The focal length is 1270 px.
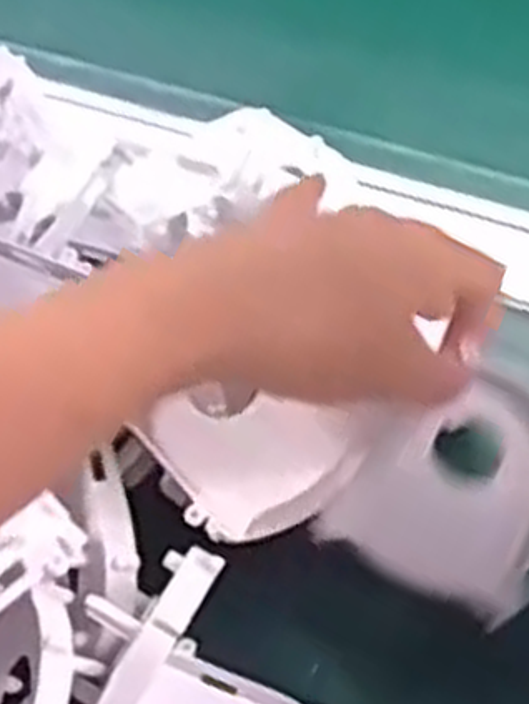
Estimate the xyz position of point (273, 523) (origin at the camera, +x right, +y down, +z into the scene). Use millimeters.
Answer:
(3, 54, 403)

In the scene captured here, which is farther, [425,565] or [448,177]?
[448,177]

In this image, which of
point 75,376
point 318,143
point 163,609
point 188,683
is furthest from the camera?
point 318,143

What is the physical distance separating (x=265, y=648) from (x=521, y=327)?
0.166m

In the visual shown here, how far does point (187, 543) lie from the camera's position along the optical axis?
0.393m

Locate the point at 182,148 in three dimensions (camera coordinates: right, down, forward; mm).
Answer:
(-38, -93, 584)

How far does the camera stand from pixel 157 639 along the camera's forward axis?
0.363 m

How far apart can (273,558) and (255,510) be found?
32mm

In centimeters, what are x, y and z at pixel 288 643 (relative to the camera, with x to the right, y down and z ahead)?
(0.8, 9.8, 43.2)

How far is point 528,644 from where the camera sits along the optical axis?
0.432m

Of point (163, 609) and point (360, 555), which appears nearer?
point (163, 609)

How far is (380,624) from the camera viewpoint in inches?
16.97

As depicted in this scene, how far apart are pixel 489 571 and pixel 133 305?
16.1 centimetres

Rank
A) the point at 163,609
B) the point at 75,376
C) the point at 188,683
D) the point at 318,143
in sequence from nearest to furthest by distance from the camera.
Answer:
the point at 75,376
the point at 163,609
the point at 188,683
the point at 318,143

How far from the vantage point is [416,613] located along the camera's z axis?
0.430 metres

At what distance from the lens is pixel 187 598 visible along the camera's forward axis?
1.216 feet

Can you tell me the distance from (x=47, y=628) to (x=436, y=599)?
0.443 feet

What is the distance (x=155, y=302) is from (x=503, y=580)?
160 millimetres

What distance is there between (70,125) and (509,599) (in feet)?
0.977

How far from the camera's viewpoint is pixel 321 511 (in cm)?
42.2

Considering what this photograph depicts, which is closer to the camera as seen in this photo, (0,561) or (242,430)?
(0,561)

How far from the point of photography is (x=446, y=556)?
42.3 cm

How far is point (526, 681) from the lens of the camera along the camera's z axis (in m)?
0.429
